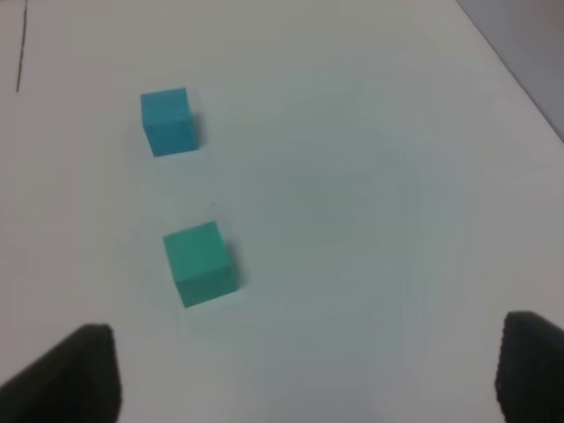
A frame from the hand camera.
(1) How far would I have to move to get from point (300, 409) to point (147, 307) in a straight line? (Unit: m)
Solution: About 0.125 m.
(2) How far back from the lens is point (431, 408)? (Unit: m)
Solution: Depth: 0.329 m.
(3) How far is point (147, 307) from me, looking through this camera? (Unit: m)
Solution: Point (147, 307) sits about 0.374 m away.
